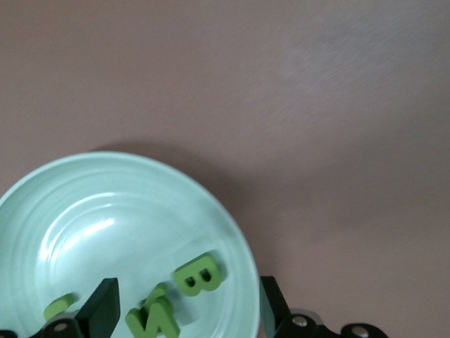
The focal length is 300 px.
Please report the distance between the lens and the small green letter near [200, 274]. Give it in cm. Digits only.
21

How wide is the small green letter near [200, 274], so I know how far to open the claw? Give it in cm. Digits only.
3

